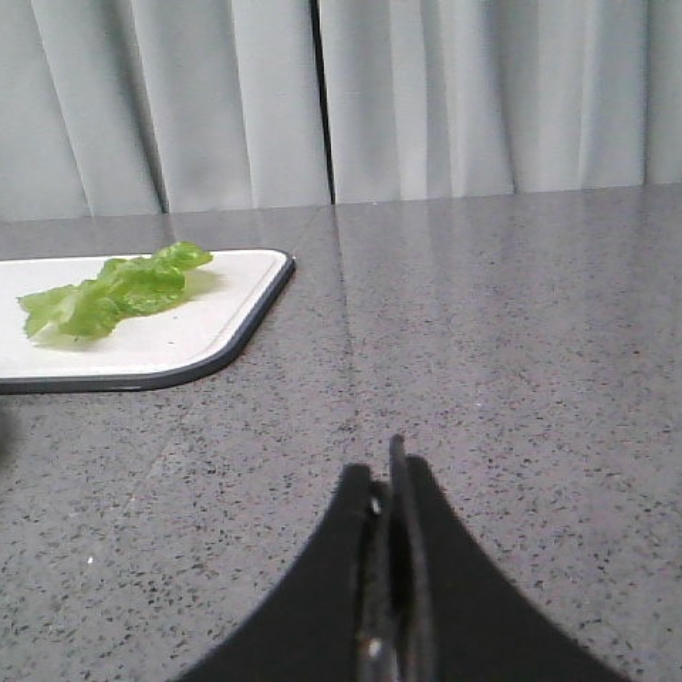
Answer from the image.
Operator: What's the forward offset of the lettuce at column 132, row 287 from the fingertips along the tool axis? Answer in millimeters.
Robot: Around 369 mm to go.
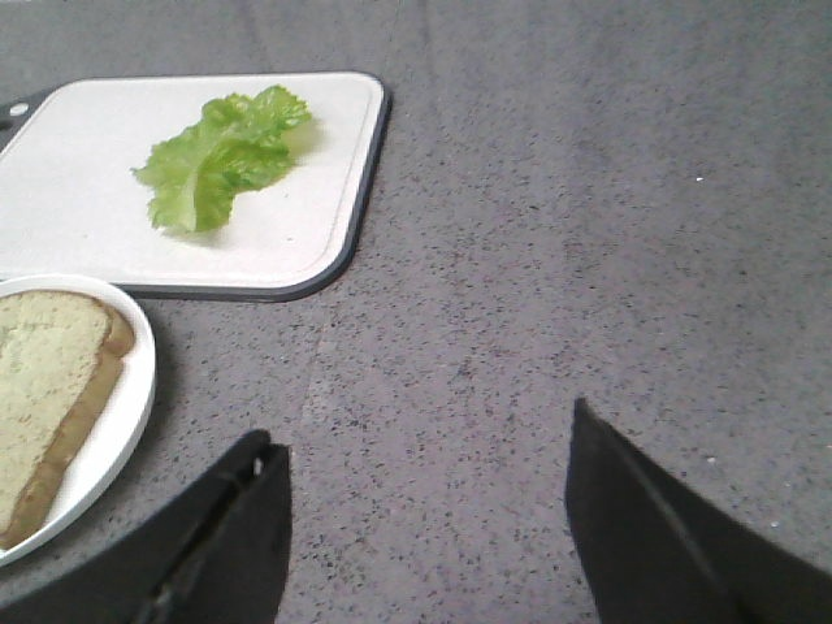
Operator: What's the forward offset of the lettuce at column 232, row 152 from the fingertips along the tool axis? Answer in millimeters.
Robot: Around 359 mm to go.
